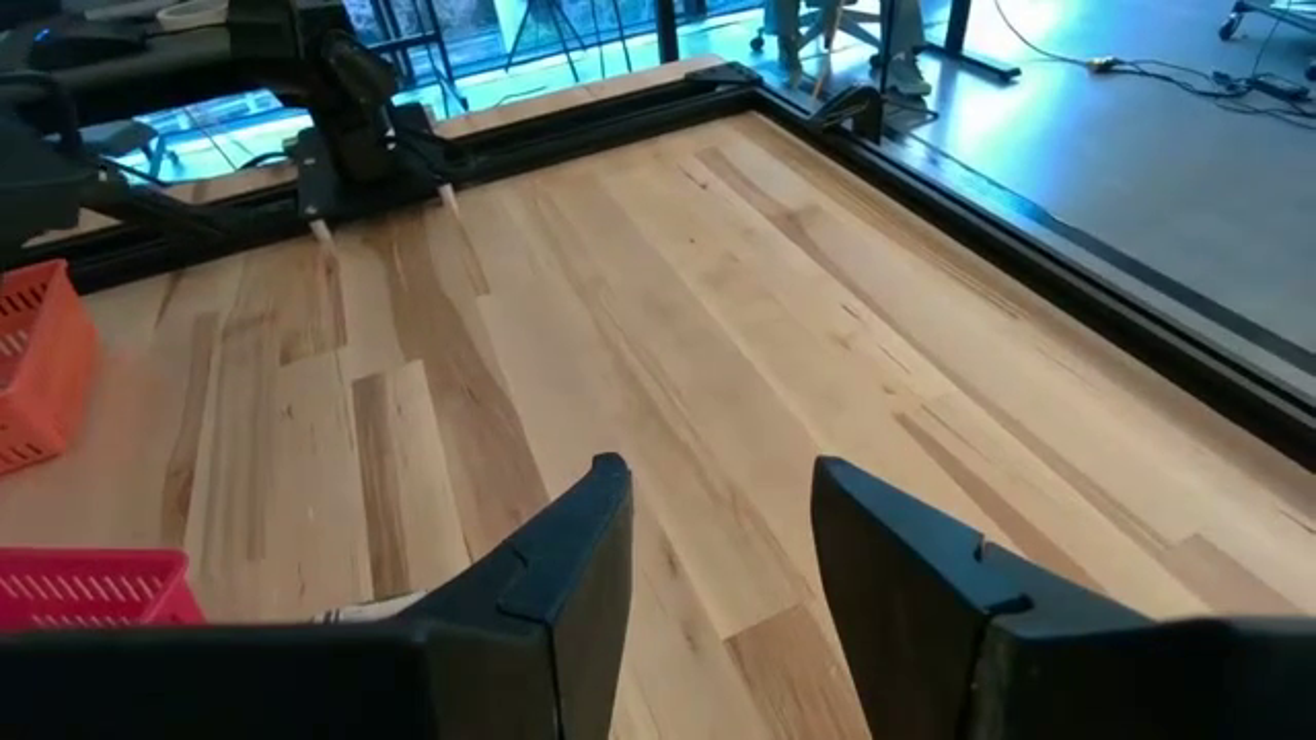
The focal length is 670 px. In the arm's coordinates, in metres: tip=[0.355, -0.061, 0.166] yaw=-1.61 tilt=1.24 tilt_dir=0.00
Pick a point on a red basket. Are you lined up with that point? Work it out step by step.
Red basket: pixel (66, 586)
Going straight down, the gripper lands: below the image
Offset right in the image ≈ -0.274 m
Offset up in the image ≈ 0.077 m
Image right, in the arm's axes = (cos(yaw), sin(yaw)) = (cos(-1.61), sin(-1.61)) = (-0.039, -0.999)
Image up, in the arm's axes = (-sin(yaw), cos(yaw)) = (0.999, -0.039)
Move = offset right · image right + offset up · image up = -0.274 · (-0.039, -0.999) + 0.077 · (0.999, -0.039) = (0.088, 0.271) m
New position = tip + move = (0.355, -0.061) + (0.088, 0.271) = (0.443, 0.210) m
Length of the move = √(0.088² + 0.271²) = 0.285 m
Lined up (within 0.02 m)? 0.285 ≥ 0.02, so no
